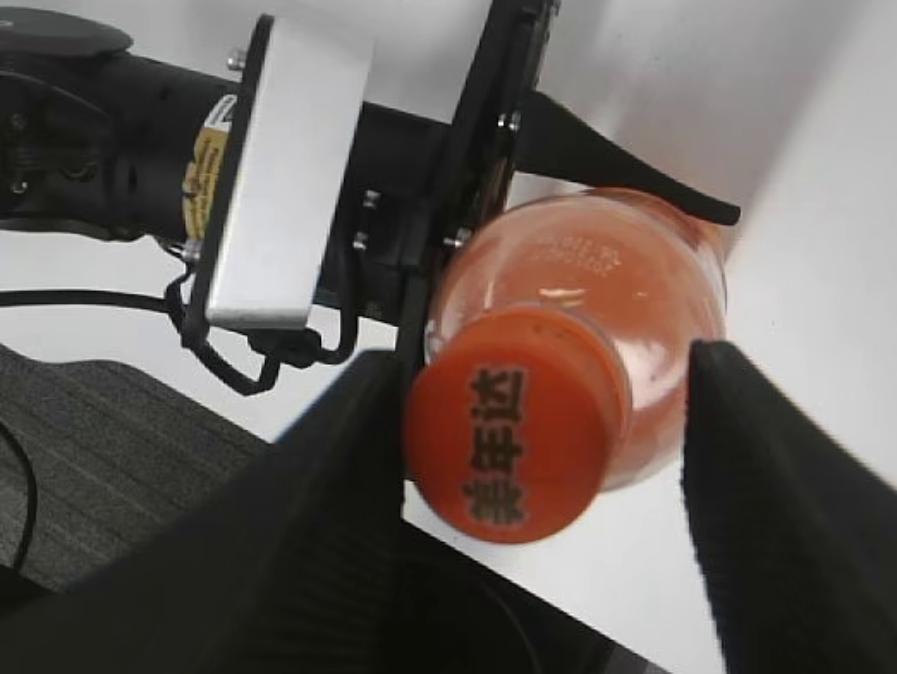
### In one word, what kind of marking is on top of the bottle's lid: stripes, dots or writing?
Writing

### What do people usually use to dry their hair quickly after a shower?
A hair dryer

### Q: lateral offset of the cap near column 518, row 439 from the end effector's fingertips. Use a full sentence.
The side offset from the fingertips to the cap near column 518, row 439 works out to 4 millimetres left.

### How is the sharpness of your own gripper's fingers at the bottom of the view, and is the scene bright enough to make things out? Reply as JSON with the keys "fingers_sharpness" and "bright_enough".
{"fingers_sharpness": "blurry", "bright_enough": true}

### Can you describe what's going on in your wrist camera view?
A clear bottle of orange-coloured drink with an orange cap is seen from above, between the dark fingers of my gripper. Another black robotic arm with a silver block on it reaches in from the left, its gripper at the bottle. The surface behind is mostly white, with a dark grey ribbed area at the lower left.

